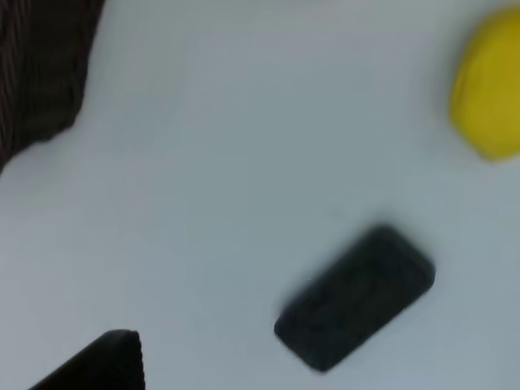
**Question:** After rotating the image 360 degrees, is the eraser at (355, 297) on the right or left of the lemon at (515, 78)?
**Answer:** Left.

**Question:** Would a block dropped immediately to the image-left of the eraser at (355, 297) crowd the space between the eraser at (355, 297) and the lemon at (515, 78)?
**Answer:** No.

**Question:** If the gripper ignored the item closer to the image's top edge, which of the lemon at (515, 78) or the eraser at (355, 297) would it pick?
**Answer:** The eraser.

